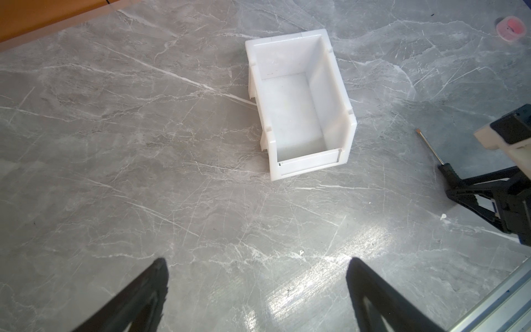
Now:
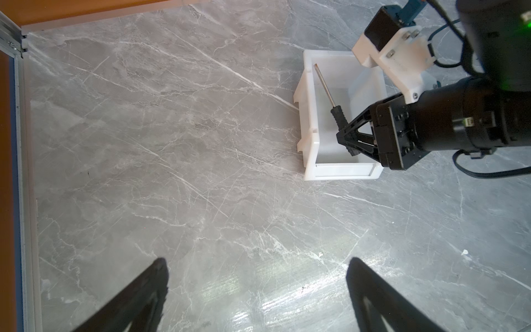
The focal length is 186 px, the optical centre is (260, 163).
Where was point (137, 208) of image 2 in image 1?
[97, 248]
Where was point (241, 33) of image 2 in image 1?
[182, 33]
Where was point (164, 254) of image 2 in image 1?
hidden
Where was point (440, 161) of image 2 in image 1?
[408, 129]
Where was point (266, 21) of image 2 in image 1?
[206, 13]
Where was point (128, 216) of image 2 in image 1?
[89, 260]
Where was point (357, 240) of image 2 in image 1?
[336, 228]
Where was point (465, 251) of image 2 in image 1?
[444, 215]
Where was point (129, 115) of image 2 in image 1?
[70, 149]
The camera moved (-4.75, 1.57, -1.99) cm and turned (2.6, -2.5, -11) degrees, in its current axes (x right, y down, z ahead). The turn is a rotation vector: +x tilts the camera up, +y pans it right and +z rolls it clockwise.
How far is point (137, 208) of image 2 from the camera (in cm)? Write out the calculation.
Same point in image 1: (97, 248)
Lens distortion: small
Without the rotation = (97, 248) rotated by (-2.6, 2.5, 11) degrees = (95, 223)
Disparity in x = 95 - 137 = -42 px
Pixels from centre = 95 - 260 = -165 px
Depth = (focal length * move right - pixels from centre * move ahead) / disparity = (186 * (-4.75) - (-165) * (-1.99)) / (-42) = (-883.5 - 328.35) / (-42) = -1211.85 / (-42) = 28.9 cm
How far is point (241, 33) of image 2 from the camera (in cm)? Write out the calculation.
Same point in image 1: (182, 33)
Lens distortion: small, but non-square pixels can throw off triangulation
Depth ~ 37.7 cm
